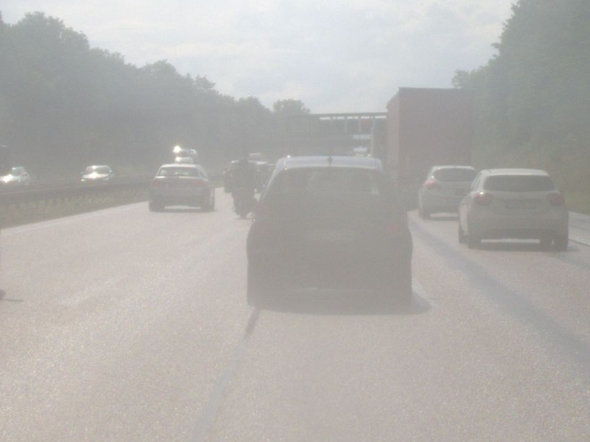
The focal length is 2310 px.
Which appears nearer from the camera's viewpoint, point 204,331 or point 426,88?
point 204,331

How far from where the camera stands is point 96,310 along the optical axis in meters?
22.9

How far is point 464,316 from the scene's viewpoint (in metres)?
22.4

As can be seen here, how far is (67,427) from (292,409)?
5.35 feet

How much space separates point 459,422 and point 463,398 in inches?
56.0

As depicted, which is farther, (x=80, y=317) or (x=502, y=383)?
(x=80, y=317)

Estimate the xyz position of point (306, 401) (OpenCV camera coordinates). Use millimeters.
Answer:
(72, 1123, 14522)

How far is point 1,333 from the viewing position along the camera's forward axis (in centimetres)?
2011

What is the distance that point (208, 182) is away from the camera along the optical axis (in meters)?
70.3

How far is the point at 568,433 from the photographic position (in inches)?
510

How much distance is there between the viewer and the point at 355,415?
1377 cm

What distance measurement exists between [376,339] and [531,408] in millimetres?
5427

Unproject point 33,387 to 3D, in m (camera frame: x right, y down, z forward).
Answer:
(-1.70, 1.08, 15.06)

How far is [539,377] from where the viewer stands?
16.2 m

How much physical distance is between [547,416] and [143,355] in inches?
199

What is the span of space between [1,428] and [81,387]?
2.60m

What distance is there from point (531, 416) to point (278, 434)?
1855mm

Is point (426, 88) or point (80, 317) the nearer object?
point (80, 317)

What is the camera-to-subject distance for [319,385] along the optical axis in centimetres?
1566

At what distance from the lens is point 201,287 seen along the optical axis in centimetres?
2689

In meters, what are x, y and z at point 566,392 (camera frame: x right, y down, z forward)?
(1.82, 1.14, 15.43)

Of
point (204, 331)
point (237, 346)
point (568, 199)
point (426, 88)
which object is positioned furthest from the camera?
point (426, 88)

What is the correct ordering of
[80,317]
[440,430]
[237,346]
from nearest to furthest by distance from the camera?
[440,430], [237,346], [80,317]
